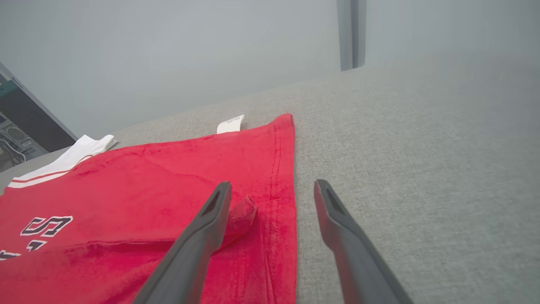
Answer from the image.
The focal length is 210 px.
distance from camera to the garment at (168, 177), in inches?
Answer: 7.8 inches.
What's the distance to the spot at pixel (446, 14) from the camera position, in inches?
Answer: Roughly 18.5 inches.
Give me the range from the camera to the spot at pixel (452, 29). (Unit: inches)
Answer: 19.2 inches.
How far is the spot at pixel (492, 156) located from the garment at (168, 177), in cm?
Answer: Around 25.4 centimeters, point to point.
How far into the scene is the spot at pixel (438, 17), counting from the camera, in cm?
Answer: Around 47.5 centimeters.
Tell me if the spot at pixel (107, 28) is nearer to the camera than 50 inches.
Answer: Yep.
